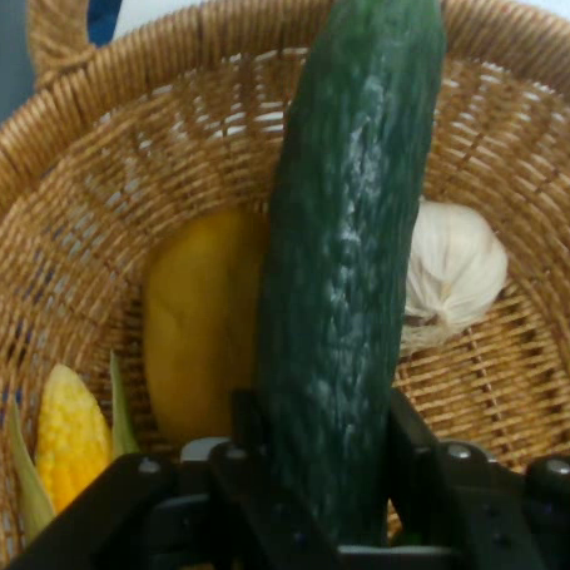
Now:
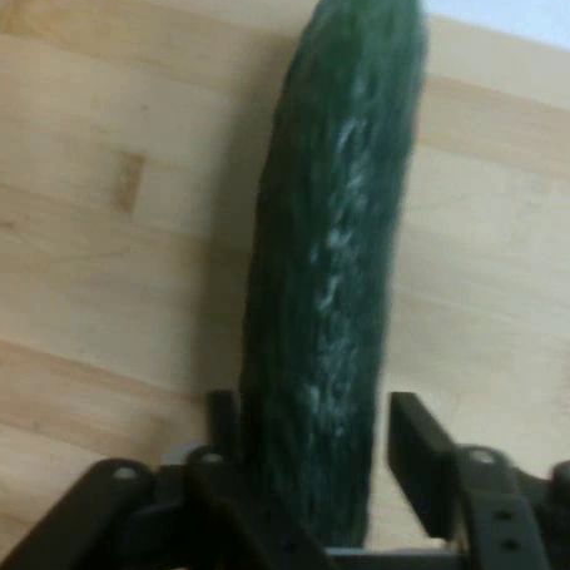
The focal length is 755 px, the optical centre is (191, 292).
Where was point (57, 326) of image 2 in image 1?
out of view
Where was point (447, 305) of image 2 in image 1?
out of view
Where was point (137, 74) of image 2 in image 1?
out of view
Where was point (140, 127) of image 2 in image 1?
out of view
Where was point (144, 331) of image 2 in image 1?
out of view
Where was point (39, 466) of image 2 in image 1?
out of view
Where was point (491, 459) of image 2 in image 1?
on the gripper
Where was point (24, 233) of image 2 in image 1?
out of view
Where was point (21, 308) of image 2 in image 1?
out of view
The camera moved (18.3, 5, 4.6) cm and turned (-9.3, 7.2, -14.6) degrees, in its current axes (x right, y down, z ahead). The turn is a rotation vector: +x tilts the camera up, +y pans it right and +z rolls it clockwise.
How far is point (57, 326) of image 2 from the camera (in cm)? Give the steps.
Same point in image 1: out of view, so can't triangulate
Depth by eye: about 25.0 cm
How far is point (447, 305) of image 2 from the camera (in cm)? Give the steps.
Same point in image 1: out of view, so can't triangulate
Depth by eye: about 24.9 cm
